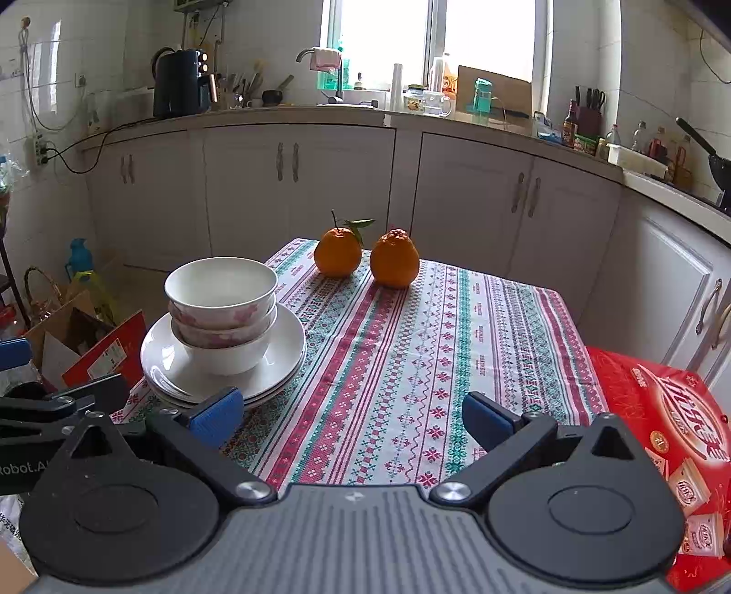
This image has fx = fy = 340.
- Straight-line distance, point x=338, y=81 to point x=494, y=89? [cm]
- approx. 68.8 cm
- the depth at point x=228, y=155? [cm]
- approx. 113.6 cm
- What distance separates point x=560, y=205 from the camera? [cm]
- approx. 97.8 cm
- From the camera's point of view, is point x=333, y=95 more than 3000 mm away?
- no
